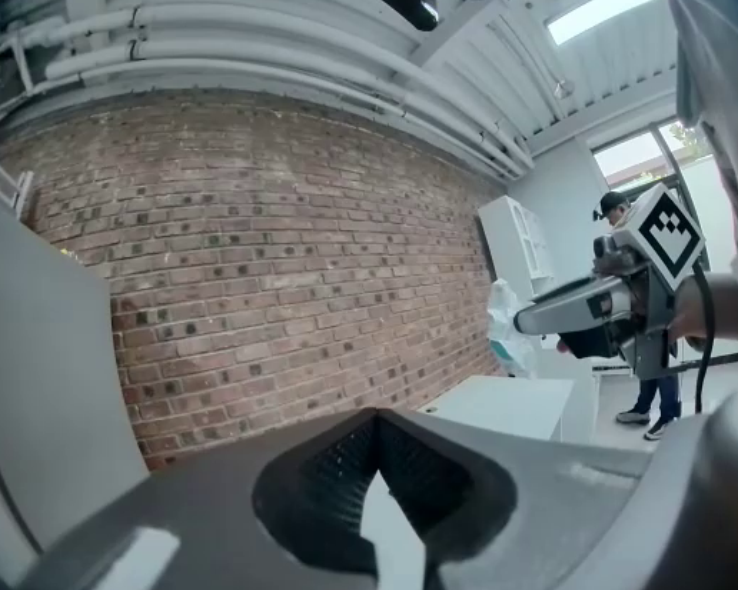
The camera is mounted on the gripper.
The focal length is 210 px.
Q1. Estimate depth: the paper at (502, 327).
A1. Roughly 16.7 cm from the viewpoint.

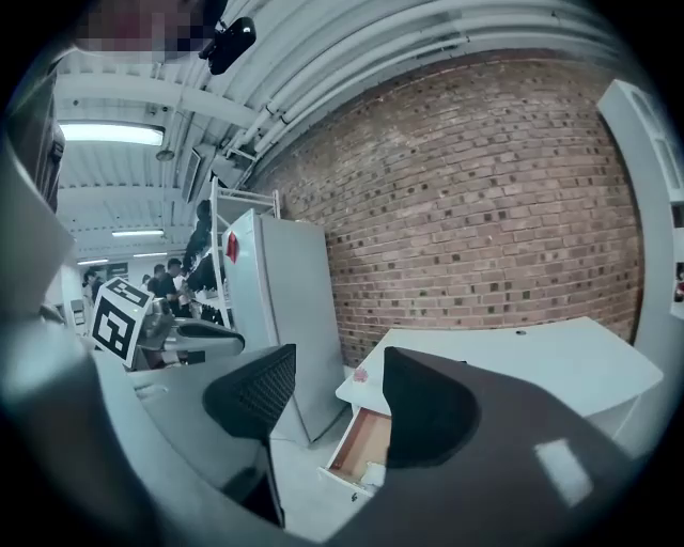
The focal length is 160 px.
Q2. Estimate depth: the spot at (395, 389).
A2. Roughly 7.5 cm from the viewpoint.

